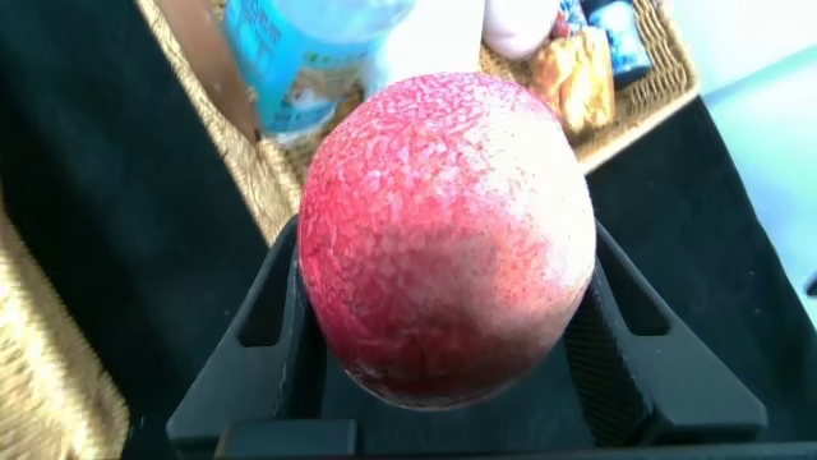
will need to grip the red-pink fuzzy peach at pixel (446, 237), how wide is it 0.062m, roughly.
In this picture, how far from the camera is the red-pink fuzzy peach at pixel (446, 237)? Approximately 0.072m.
